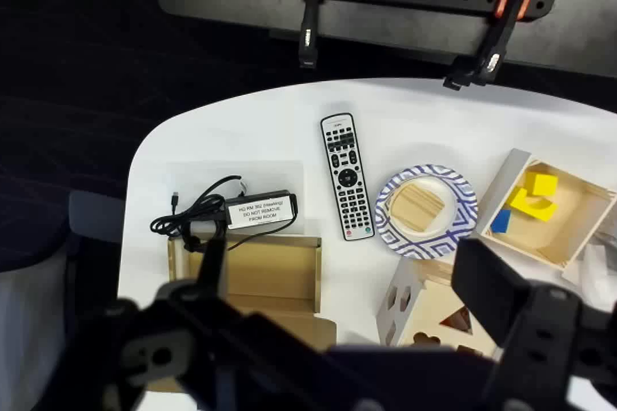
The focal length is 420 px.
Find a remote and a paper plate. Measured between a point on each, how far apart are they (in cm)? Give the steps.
Remote: at (337, 124), depth ≈ 65.1 cm
Paper plate: at (426, 244), depth ≈ 67.8 cm
Difference across the image ≈ 24.0 cm
Depth difference = 67.8 - 65.1 = 2.7 cm
Total distance = √(difference across the image² + depth difference²) = √(24.0² + 2.7²) = 24.2 cm
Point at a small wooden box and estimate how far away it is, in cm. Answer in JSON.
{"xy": [551, 240], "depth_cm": 65.9}
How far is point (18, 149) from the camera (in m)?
1.595
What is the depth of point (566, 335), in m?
0.091
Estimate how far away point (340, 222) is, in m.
0.706
